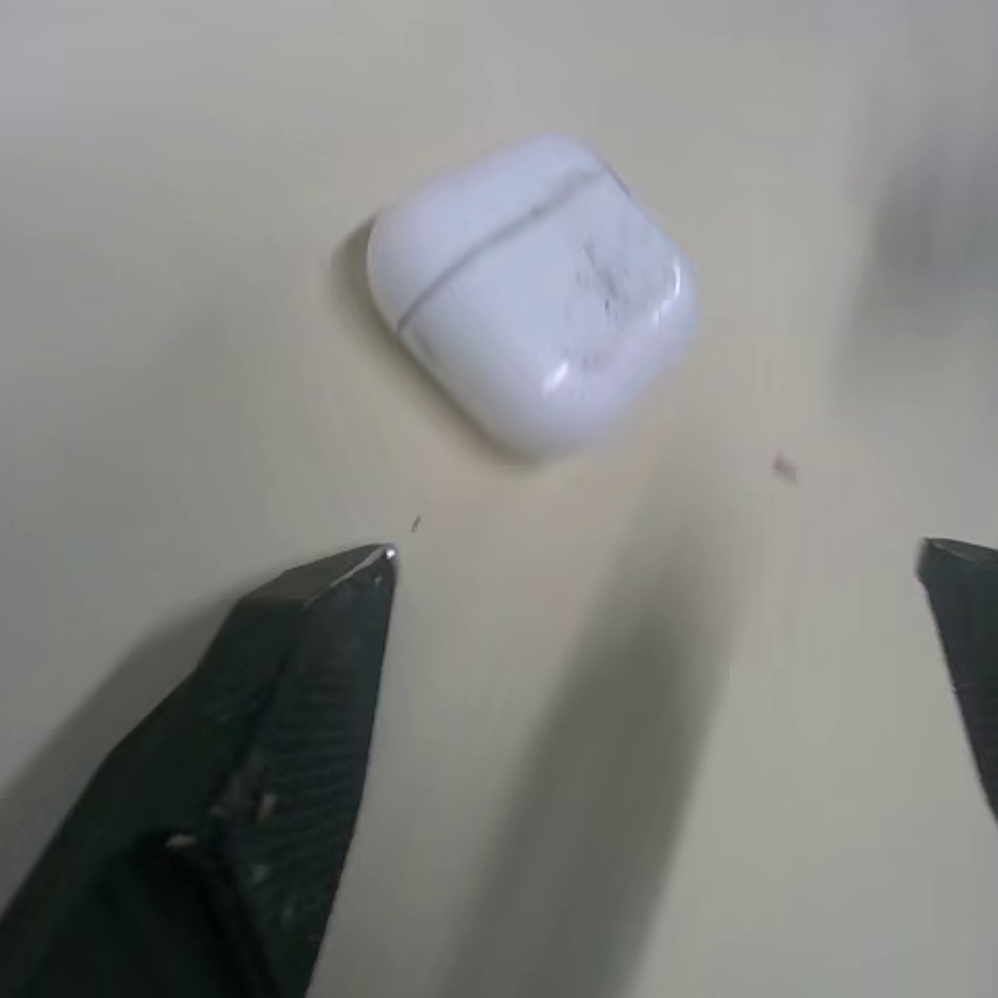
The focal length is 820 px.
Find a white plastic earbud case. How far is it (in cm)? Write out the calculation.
Position in the image: (524, 279)
Edge pixels: (439, 179), (632, 402)
Size in the image = √((632 − 439)² + (402 − 179)²) = 295 px
Physical size ≈ 4.0 cm
Depth = focal length × physical size ÷ size in the image = 820 × 4.0 ÷ 295 = 11.1 cm
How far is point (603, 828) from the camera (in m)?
0.11
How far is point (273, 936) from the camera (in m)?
0.06
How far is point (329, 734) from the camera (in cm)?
7.5
